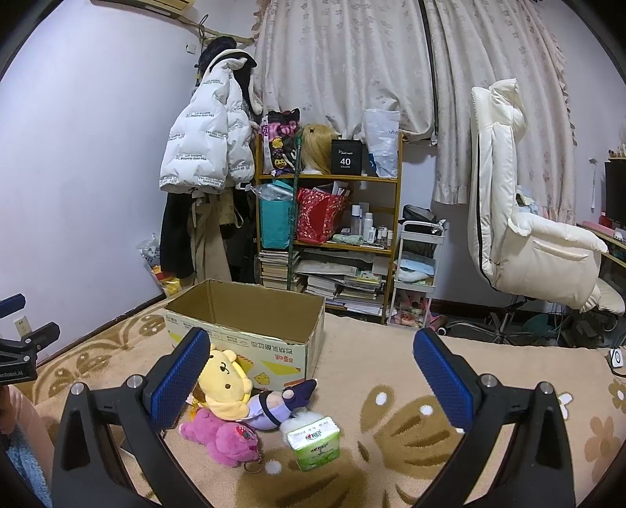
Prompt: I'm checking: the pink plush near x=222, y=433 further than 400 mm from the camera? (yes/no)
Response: no

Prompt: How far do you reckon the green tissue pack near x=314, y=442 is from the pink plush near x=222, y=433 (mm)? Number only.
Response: 109

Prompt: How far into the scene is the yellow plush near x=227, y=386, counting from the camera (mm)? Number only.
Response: 252

